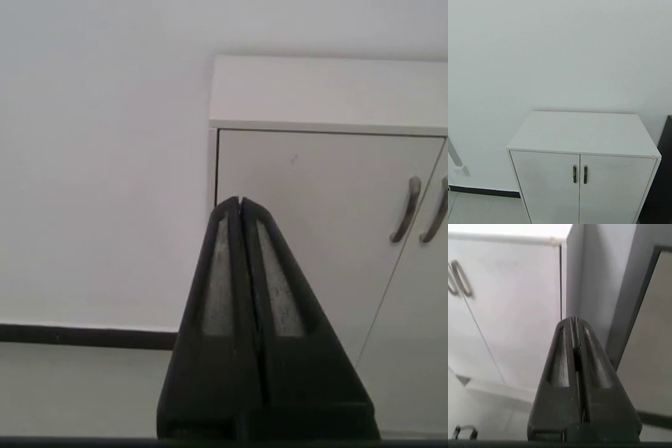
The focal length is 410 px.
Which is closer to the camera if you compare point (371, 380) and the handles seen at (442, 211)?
Looks like the handles seen at (442, 211).

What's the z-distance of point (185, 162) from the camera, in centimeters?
Point (185, 162) sits about 68.7 cm away.

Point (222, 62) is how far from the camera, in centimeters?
The depth is 54.9 cm.

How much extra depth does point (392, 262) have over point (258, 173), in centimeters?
Looks like 8.2 cm.

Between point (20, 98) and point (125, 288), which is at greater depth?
That would be point (125, 288).

